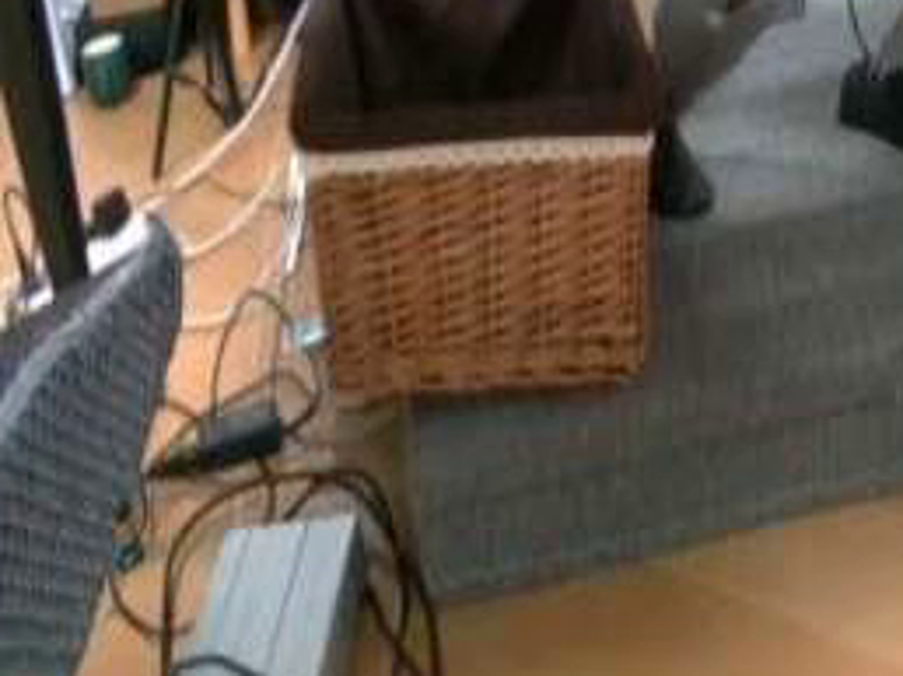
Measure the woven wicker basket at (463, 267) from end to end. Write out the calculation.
Actual span ≈ 29.0 cm
Edge pixels: (320, 273), (646, 260)
Apparent span = √((646 - 320)² + (273 - 260)²) = 326 px
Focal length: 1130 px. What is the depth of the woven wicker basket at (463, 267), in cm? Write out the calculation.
Depth = focal length · actual span / apparent span = 1130 · 29.0 / 326 = 100.5 cm
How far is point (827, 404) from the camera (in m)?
1.025
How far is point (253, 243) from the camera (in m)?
1.702
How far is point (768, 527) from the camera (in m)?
1.054
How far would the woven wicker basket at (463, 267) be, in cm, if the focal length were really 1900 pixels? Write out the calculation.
Depth = focal length · actual span / apparent span = 1900 · 29.0 / 326 = 169.0 cm
